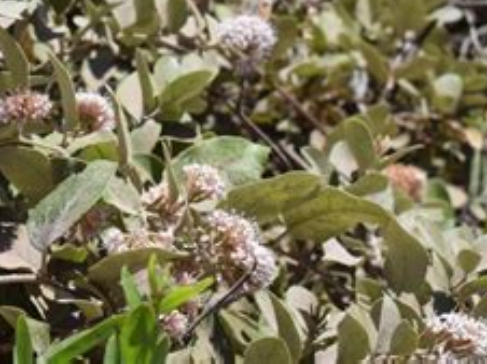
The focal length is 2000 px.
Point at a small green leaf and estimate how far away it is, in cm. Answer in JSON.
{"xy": [67, 203], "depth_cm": 83.1}
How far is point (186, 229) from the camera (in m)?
0.85
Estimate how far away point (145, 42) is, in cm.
112.8
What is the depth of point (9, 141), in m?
0.88
